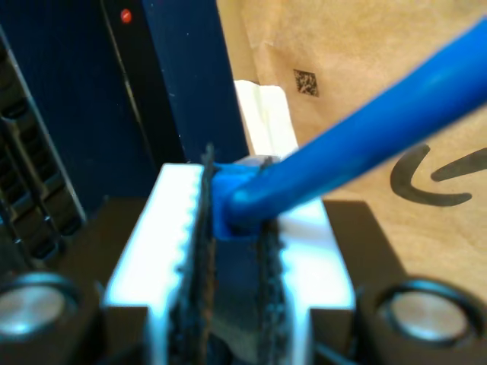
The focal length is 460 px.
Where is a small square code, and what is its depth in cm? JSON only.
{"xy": [306, 83], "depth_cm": 33.0}
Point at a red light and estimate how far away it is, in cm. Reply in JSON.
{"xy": [125, 15], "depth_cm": 42.8}
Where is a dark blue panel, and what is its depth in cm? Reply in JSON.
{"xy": [191, 84], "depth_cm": 45.0}
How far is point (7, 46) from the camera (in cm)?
31.9
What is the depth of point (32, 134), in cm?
34.2
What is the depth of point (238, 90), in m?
0.37
